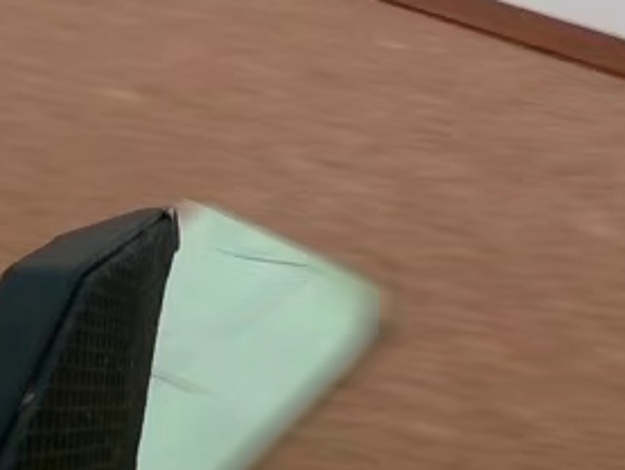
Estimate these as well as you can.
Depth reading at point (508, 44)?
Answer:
24.6 centimetres
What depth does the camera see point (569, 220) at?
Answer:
19.0 centimetres
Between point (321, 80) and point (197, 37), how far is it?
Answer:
4.1 centimetres
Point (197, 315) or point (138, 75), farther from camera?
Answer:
Point (138, 75)
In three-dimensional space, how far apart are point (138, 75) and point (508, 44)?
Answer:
10.2 centimetres
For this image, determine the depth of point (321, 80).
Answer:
23.1 centimetres
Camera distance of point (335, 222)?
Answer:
18.9 centimetres
